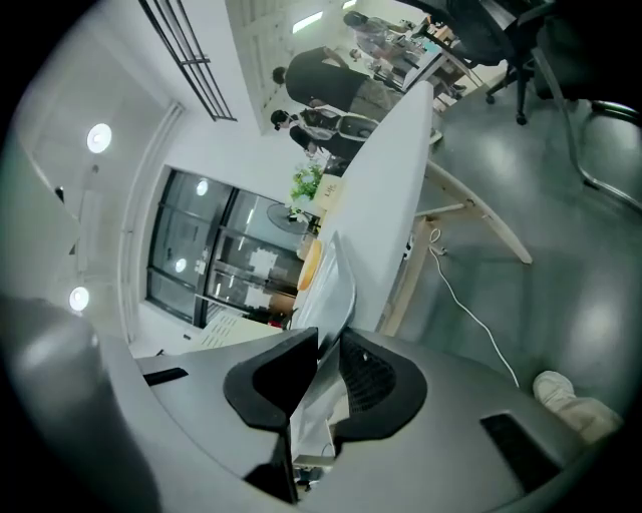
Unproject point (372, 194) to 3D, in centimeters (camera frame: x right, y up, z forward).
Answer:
(5.6, 7.8, 18.4)

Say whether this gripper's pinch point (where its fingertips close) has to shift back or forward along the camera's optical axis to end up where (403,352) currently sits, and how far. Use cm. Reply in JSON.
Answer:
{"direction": "back", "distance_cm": 3.9}

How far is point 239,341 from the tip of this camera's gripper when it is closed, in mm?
428

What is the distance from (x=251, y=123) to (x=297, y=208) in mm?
3221

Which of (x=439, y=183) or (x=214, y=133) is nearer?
(x=439, y=183)

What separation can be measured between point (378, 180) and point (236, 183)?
326.2 centimetres

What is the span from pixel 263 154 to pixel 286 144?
19.68 inches

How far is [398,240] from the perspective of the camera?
0.120 metres

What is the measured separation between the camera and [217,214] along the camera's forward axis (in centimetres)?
270.6

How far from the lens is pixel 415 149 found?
5.05 inches

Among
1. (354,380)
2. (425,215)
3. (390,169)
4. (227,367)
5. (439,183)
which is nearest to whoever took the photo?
(227,367)

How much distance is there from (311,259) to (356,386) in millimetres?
301

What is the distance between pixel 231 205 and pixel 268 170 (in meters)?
1.064

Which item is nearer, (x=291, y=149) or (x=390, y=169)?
(x=390, y=169)

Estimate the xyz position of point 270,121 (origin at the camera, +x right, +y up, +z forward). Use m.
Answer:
(-1.232, 2.813, 2.449)

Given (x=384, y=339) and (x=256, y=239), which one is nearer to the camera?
(x=384, y=339)

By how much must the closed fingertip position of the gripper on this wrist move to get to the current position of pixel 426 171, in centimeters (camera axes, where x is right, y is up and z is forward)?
(20.7, 22.6, 15.0)

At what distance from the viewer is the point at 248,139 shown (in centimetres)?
241.2

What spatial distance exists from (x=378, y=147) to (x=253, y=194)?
10.709ft

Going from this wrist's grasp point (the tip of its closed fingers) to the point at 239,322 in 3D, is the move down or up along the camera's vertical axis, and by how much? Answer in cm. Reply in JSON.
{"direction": "down", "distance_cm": 18.1}

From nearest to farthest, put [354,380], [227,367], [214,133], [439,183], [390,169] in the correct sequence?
[227,367] → [354,380] → [390,169] → [439,183] → [214,133]

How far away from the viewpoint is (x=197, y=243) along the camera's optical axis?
8.819 feet

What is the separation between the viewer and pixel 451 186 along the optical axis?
26.1 cm

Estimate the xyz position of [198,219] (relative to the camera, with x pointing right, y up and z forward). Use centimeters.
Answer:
(-282.9, 77.8, 264.0)

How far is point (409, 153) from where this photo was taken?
0.137 metres

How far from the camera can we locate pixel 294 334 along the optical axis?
0.090 m

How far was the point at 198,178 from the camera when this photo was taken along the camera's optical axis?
2.523m
